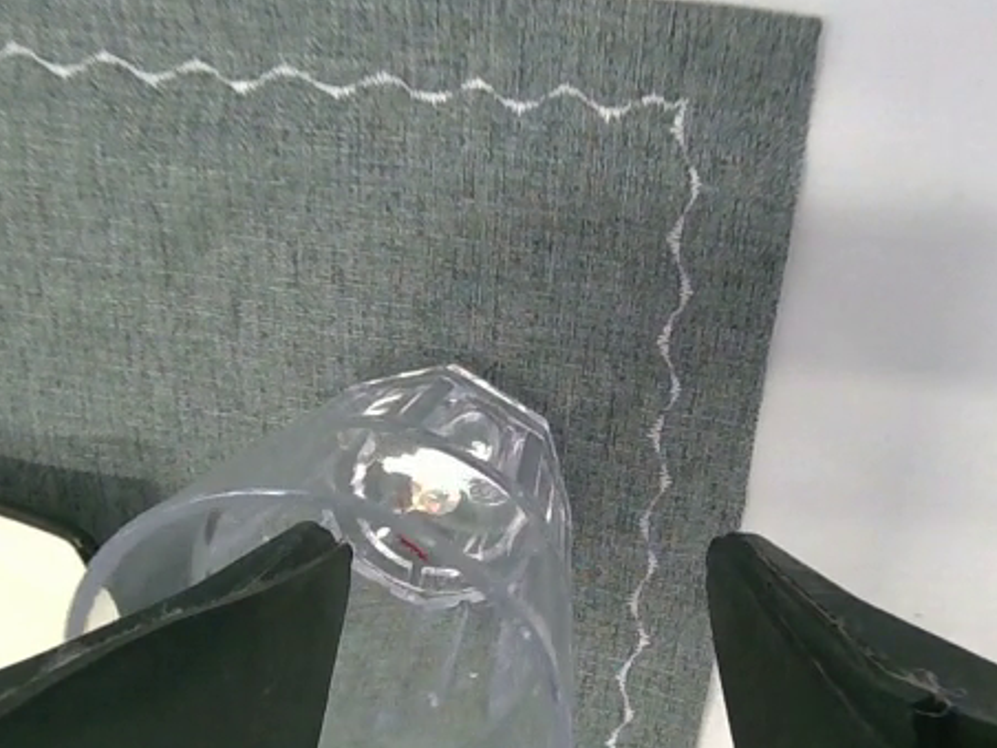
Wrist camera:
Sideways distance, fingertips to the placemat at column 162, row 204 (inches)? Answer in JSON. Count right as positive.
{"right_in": -3.3}
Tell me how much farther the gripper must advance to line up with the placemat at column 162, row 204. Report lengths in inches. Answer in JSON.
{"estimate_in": 3.4}
